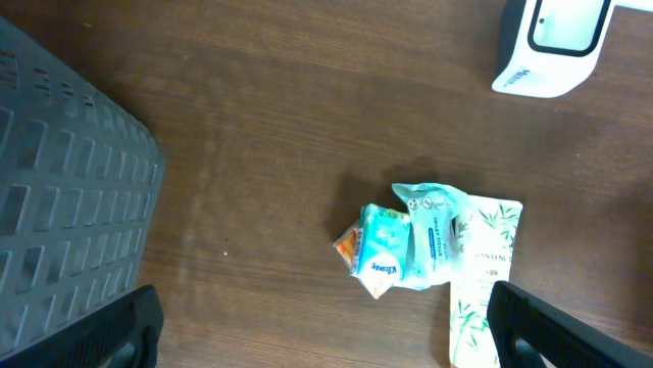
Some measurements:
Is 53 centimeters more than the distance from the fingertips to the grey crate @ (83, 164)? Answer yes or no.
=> Yes
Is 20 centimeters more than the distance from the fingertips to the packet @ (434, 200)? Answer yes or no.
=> No
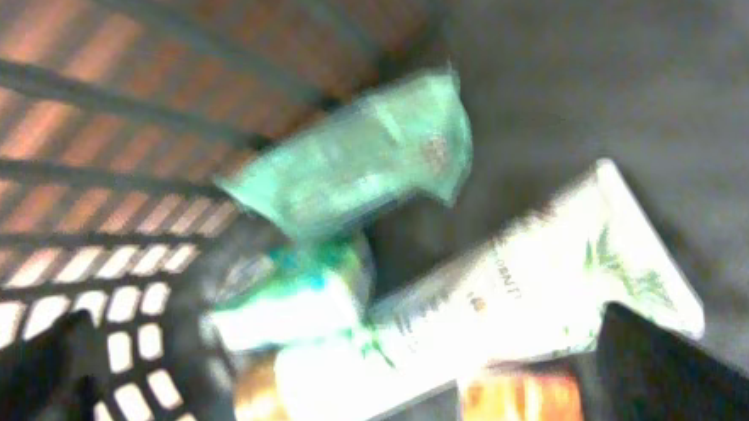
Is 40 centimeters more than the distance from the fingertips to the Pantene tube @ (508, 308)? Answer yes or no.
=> Yes
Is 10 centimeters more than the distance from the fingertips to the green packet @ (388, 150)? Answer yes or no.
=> No
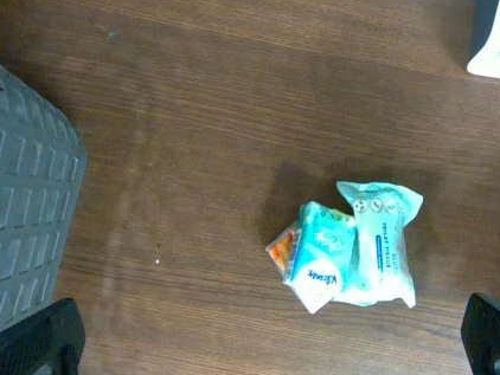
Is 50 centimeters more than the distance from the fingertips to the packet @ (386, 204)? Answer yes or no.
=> Yes
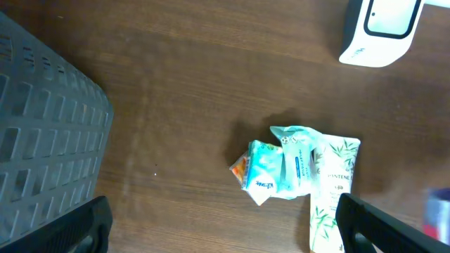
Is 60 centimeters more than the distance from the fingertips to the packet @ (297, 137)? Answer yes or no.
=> Yes
